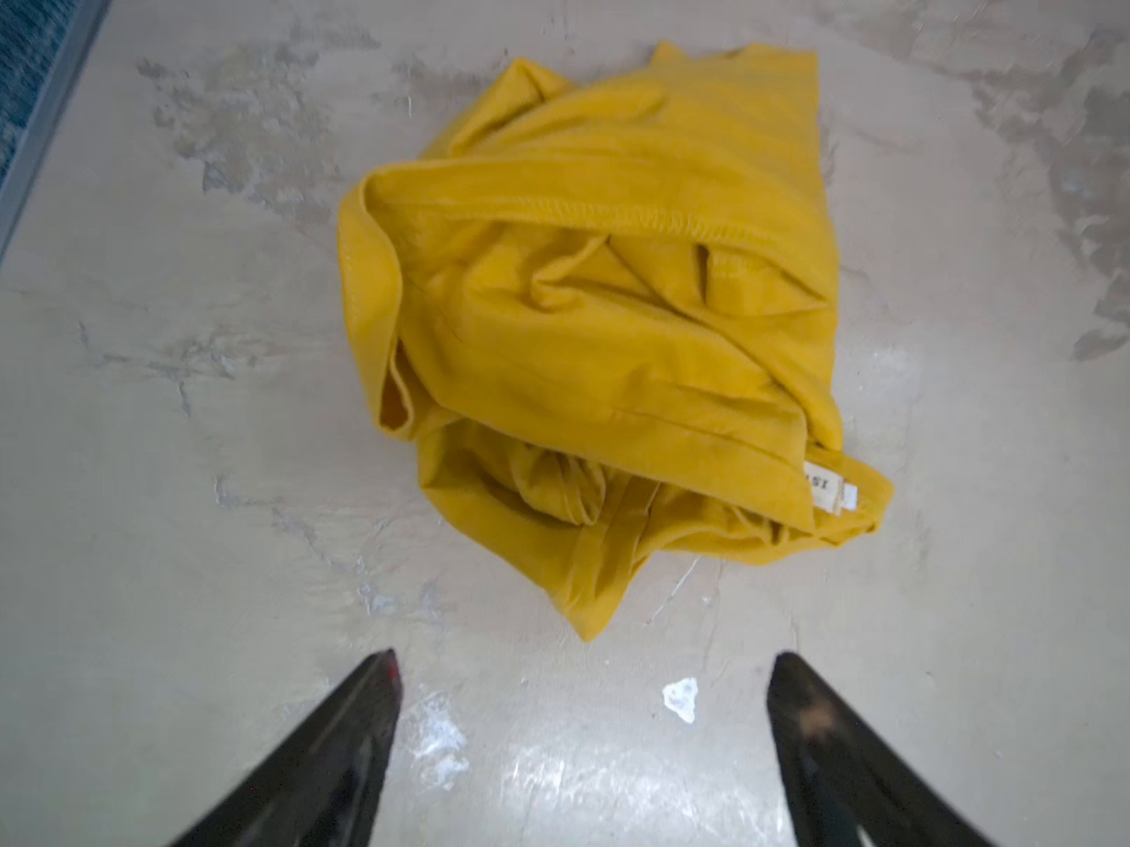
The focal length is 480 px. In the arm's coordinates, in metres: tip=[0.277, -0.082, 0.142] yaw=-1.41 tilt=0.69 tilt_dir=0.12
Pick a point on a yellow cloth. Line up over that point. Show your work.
Yellow cloth: pixel (587, 272)
Going straight down, the gripper lands at: (571, 611)
Gap right in the image ≈ 0.005 m
Gap up in the image ≈ 0.111 m
Image right, in the arm's axes = (cos(yaw), sin(yaw)) = (cos(-1.41), sin(-1.41)) = (0.160, -0.987)
Image up, in the arm's axes = (-sin(yaw), cos(yaw)) = (0.987, 0.160)
Move = gap right × image right + gap up × image up = 0.005 × (0.160, -0.987) + 0.111 × (0.987, 0.160) = (0.110, 0.013) m
Goal = tip + move = (0.277, -0.082) + (0.110, 0.013) = (0.387, -0.069) m
Distance to move = √(0.110² + 0.013²) = 0.111 m
Lined up already (within 0.02 m)? 0.111 ≥ 0.02, so no
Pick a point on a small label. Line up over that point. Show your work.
Small label: pixel (828, 481)
Going straight down, the gripper lands at: (571, 611)
Gap right in the image ≈ 0.100 m
Gap up in the image ≈ 0.044 m
Image right, in the arm's axes = (cos(yaw), sin(yaw)) = (cos(-1.41), sin(-1.41)) = (0.160, -0.987)
Image up, in the arm's axes = (-sin(yaw), cos(yaw)) = (0.987, 0.160)
Move = gap right × image right + gap up × image up = 0.100 × (0.160, -0.987) + 0.044 × (0.987, 0.160) = (0.059, -0.092) m
Goal = tip + move = (0.277, -0.082) + (0.059, -0.092) = (0.336, -0.174) m
Distance to move = √(0.059² + (-0.092)²) = 0.109 m
Lined up already (within 0.02 m)? 0.109 ≥ 0.02, so no
